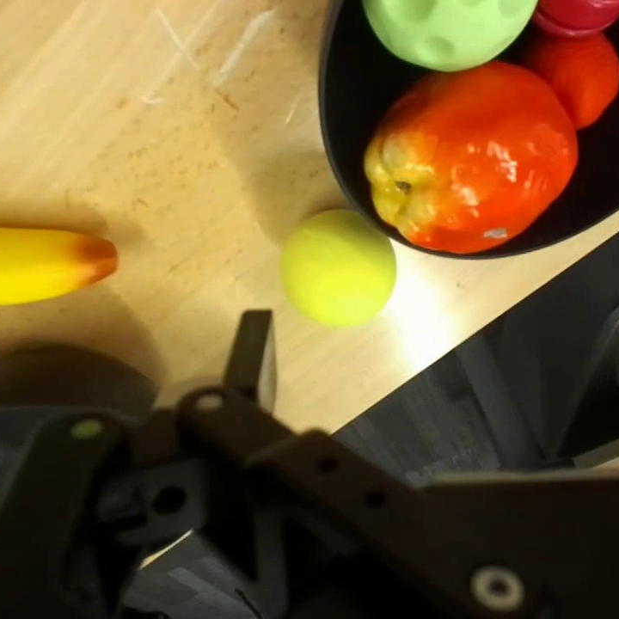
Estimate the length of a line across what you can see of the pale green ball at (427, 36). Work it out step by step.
Actual size: about 5.3 cm
Opposite edges: (376, 36), (517, 36)
Size in pixels = 517 - 376 = 141 px
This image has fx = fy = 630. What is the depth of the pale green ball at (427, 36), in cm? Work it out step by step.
Distance = focal length * actual size / size in pixels = 630 * 5.3 / 141 = 23.7 cm
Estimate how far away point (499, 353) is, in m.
1.704
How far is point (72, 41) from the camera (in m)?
0.252
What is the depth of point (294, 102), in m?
0.290
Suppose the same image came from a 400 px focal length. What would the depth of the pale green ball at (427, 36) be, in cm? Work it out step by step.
Distance = focal length * actual size / size in pixels = 400 * 5.3 / 141 = 15.0 cm
